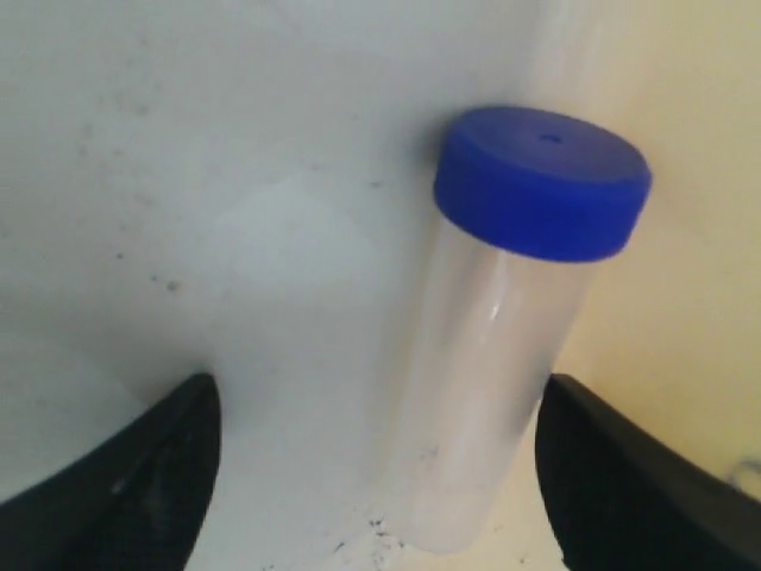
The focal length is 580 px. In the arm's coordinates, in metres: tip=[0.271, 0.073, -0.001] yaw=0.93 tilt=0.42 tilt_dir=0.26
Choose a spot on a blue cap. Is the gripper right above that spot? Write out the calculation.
Blue cap: pixel (542, 180)
Spot straight below the gripper: (369, 400)
Gap right in the picture ≈ 0.020 m
Gap up in the picture ≈ 0.057 m
Picture right, in the arm's axes = (cos(yaw), sin(yaw)) = (cos(0.93), sin(0.93)) = (0.598, 0.802)
Picture up, in the arm's axes = (-sin(yaw), cos(yaw)) = (-0.802, 0.598)
Move = gap right × picture right + gap up × picture up = 0.020 × (0.598, 0.802) + 0.057 × (-0.802, 0.598) = (-0.034, 0.050) m
New position = tip + move = (0.271, 0.073) + (-0.034, 0.050) = (0.237, 0.123) m
Length of the move = √((-0.034)² + 0.050²) = 0.060 m
Lined up (within 0.02 m)? 0.060 ≥ 0.02, so no
